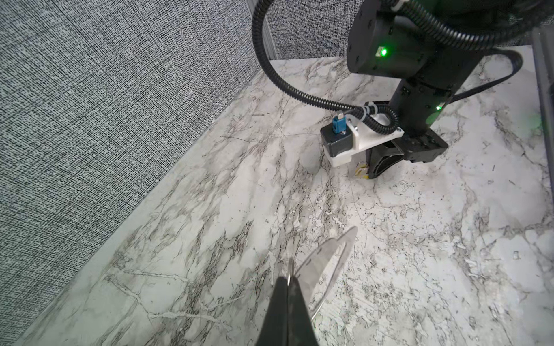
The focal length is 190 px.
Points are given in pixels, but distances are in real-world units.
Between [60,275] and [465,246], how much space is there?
0.746 m

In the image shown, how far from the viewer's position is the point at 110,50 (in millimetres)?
419

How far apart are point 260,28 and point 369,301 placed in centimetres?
30.1

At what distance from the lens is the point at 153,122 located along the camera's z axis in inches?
20.16

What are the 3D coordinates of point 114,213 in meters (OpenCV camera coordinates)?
(-0.424, 0.083, 0.478)

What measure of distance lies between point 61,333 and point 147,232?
0.626ft

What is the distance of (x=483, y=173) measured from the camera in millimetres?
291

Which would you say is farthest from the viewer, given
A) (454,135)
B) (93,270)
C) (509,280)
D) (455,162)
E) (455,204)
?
(93,270)

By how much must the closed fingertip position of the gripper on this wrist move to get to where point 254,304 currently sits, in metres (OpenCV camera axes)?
(-0.043, 0.120, 0.184)

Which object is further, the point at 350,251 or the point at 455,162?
the point at 455,162

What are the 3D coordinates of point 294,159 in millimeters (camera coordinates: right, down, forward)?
(20, -36, 417)

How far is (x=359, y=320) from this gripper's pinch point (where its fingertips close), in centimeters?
20.1

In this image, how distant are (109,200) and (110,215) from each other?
0.035m

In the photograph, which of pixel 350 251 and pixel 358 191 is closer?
pixel 350 251

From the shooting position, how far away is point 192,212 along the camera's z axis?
41.5cm

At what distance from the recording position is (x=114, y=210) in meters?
0.477

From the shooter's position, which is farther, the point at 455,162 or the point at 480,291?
the point at 455,162

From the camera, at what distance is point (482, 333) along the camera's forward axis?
0.200 metres

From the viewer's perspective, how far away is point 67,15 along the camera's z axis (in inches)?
14.22

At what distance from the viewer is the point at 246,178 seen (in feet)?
1.397

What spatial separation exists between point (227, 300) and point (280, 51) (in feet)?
2.672

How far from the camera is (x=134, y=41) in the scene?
447mm

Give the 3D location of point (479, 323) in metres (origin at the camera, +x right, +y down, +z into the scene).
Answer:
(0.207, 0.145, 0.205)

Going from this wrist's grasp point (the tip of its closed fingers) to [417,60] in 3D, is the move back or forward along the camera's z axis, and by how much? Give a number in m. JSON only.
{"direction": "forward", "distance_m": 0.086}

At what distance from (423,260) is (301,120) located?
36.0 cm

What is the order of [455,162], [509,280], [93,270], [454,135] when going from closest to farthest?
[509,280] < [455,162] < [454,135] < [93,270]

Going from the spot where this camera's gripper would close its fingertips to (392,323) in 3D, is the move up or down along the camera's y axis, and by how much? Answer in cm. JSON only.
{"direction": "down", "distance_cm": 10.8}
